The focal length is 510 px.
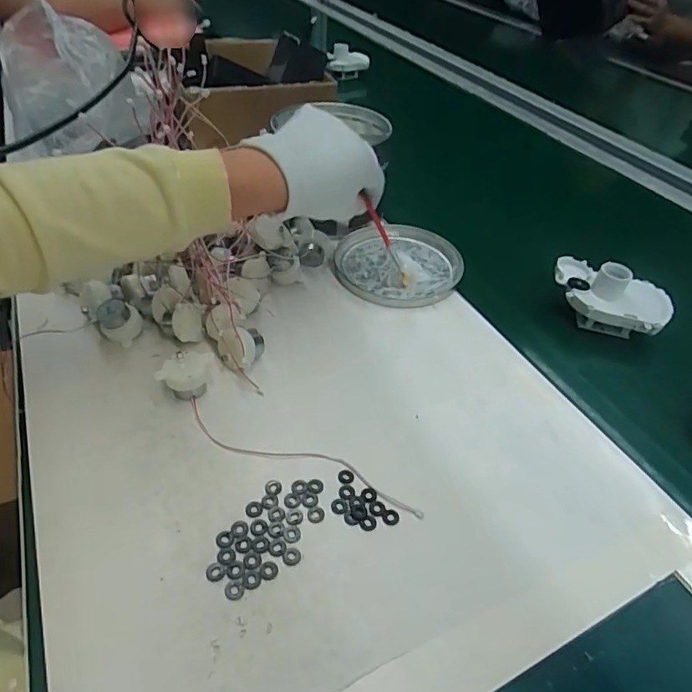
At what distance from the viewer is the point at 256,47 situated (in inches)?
28.12

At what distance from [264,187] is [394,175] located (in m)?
0.771

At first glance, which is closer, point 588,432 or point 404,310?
point 588,432

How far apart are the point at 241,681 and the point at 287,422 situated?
0.166m

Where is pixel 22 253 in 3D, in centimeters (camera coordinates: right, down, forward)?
(-19.2, -5.5, 30.2)

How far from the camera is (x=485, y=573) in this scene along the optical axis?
306 millimetres

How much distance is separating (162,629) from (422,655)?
138mm

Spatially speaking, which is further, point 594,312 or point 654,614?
point 594,312

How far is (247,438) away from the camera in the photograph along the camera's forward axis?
36.4 centimetres

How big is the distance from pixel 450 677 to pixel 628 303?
352 millimetres

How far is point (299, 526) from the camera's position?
318mm

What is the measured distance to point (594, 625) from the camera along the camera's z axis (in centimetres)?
28.6

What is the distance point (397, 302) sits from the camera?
0.486 meters

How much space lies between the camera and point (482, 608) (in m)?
0.290

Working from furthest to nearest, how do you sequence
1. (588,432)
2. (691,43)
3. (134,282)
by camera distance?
(691,43) → (134,282) → (588,432)

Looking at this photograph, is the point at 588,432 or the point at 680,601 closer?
the point at 680,601

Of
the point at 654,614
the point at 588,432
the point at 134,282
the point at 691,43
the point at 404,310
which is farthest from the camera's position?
the point at 691,43

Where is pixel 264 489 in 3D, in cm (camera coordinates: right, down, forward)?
(-5.3, 9.4, 33.4)

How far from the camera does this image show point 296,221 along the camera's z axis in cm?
52.8

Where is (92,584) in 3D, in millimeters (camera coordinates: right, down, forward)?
(-138, 130, 278)

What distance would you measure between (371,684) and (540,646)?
9.4 cm

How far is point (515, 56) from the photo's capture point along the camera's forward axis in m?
1.603

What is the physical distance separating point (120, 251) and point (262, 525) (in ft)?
0.645
